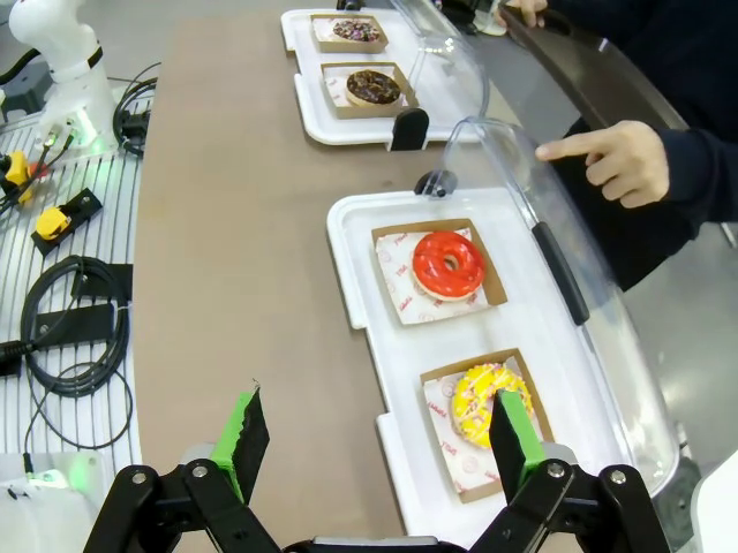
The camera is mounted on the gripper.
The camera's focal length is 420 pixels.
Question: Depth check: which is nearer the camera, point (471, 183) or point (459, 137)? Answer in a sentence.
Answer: Between point (459, 137) and point (471, 183), the nearer to the camera turns out to be point (459, 137).

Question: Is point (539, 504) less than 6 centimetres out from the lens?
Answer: no

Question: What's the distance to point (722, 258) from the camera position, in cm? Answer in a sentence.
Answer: From the viewpoint of this photo, point (722, 258) is 209.7 centimetres away.

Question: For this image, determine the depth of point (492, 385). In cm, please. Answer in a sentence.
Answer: From where the picture was taken, point (492, 385) is about 42.9 centimetres away.

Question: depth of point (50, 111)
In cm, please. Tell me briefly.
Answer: Judging by eye, point (50, 111) is 61.8 centimetres from the camera.

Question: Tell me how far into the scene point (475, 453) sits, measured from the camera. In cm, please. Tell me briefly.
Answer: Point (475, 453) appears at a camera distance of 41.7 centimetres.

